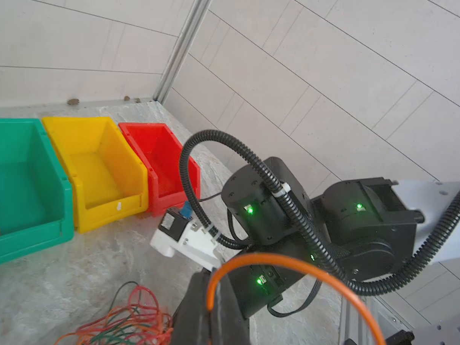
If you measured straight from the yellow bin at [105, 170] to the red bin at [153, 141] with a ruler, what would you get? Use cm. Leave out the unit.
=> 11.7
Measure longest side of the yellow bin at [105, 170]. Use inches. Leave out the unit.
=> 7.0
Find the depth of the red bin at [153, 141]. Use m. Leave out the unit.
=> 0.562
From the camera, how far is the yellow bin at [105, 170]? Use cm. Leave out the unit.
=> 48.5
